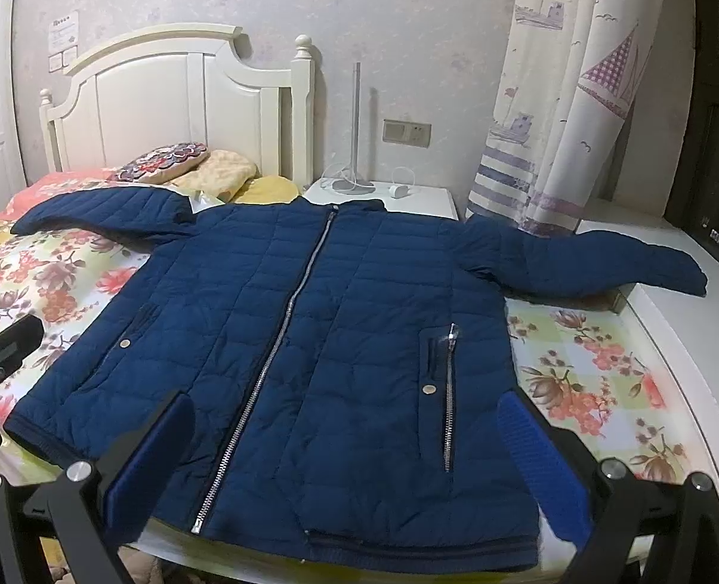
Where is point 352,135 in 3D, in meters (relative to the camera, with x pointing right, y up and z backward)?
(-0.022, 0.596, -1.325)

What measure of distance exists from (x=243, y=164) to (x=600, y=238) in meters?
1.245

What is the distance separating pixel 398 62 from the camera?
1160 mm

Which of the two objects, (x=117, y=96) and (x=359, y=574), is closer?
(x=359, y=574)

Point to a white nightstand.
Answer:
(383, 195)

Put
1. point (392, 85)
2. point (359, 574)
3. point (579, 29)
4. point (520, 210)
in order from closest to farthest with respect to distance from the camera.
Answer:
point (359, 574) → point (579, 29) → point (520, 210) → point (392, 85)

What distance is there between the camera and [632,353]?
434 millimetres

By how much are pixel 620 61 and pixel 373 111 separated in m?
0.972

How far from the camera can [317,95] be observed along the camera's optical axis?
125.9 centimetres

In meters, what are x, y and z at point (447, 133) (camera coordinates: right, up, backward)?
(0.339, 0.598, -1.286)

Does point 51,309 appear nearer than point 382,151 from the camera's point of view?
Yes

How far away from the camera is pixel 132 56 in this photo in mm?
1134

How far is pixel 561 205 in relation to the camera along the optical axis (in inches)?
25.87

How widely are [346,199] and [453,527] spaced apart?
111.5 centimetres

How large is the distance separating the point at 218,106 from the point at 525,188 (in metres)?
1.178

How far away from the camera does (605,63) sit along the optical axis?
0.456 m

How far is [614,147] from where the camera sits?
0.764 meters

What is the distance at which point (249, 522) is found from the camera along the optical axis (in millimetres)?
214

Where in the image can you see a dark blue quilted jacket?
[301, 352]
